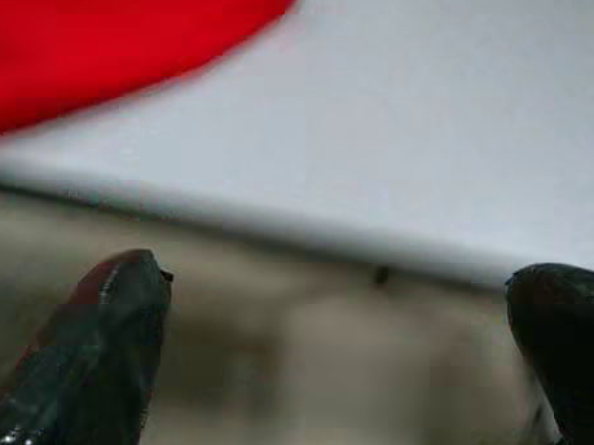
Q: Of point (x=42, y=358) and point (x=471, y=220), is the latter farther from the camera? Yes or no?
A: Yes.
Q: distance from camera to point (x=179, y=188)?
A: 17.6 centimetres.
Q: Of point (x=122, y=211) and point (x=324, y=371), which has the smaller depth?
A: Point (x=122, y=211).
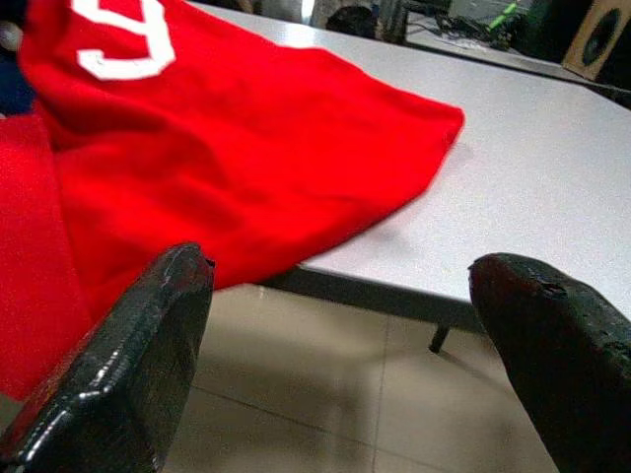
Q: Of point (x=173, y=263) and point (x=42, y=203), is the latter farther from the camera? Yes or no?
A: Yes.
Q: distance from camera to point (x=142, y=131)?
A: 19.1 centimetres.
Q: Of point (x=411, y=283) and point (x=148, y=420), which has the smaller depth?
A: Point (x=148, y=420).
